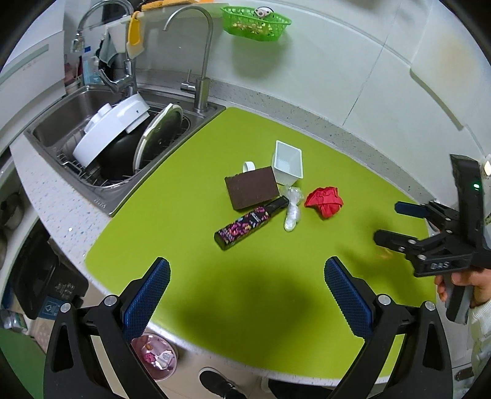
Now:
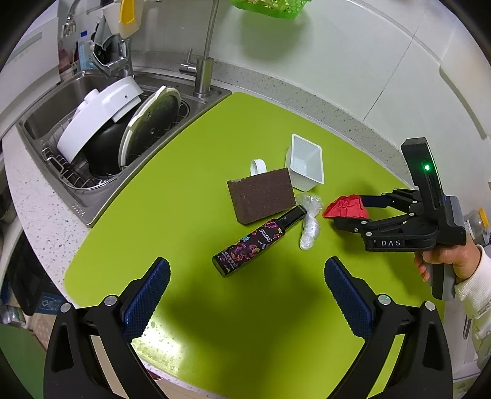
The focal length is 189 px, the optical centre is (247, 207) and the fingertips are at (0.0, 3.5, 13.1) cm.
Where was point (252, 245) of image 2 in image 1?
[245, 224]
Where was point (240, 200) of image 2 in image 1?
[234, 190]
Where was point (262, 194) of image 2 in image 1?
[252, 186]
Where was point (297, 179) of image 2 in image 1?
[280, 176]
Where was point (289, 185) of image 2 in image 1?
[273, 180]
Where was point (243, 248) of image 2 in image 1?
[238, 225]
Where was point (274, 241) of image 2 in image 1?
[263, 222]
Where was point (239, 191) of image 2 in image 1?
[234, 184]
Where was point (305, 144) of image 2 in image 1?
[288, 148]
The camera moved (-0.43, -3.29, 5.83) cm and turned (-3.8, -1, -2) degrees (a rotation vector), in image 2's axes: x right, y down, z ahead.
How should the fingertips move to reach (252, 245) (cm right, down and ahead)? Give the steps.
Match in image 1: (245, 224)
Lens distortion: small
Without the rotation = (245, 224) rotated by (3.8, 1, 2) degrees = (248, 211)
Parallax in y = 211 - 245 = -34 px
Pixels from centre = 211 - 207 = 4 px
Depth = (focal length * move down - pixels from centre * move ahead) / parallax = (189 * (-3.29) - 4 * 5.83) / (-34) = (-621.81 - 23.32) / (-34) = -645.13 / (-34) = 19.0 cm
Right of the camera = (x - centre x) * depth / focal length = (252 - 247) * 19.0 / 189 = 0.5 cm
Down from the camera = (y - centre y) * depth / focal length = (245 - 207) * 19.0 / 189 = 3.8 cm
From the fingertips = (right, down, depth) - fingertips = (0.5, 3.8, 19.0) - (0.0, 3.5, 13.1) = (0.5, 0.3, 5.9) cm
Between the fingers? no
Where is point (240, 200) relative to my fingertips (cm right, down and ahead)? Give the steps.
Match in image 1: (234, 190)
Lens distortion: small
Without the rotation = (234, 190) rotated by (3.8, 1, 2) degrees = (238, 177)
Parallax in y = 177 - 200 = -23 px
Pixels from centre = 177 - 207 = -30 px
Depth = (focal length * move down - pixels from centre * move ahead) / parallax = (189 * (-3.29) - (-30) * 5.83) / (-23) = (-621.81 - (-174.9)) / (-23) = -446.91 / (-23) = 19.4 cm
Right of the camera = (x - centre x) * depth / focal length = (240 - 247) * 19.4 / 189 = -0.7 cm
Down from the camera = (y - centre y) * depth / focal length = (200 - 207) * 19.4 / 189 = -0.7 cm
From the fingertips = (right, down, depth) - fingertips = (-0.7, -0.7, 19.4) - (0.0, 3.5, 13.1) = (-0.7, -4.2, 6.3) cm
Between the fingers? no
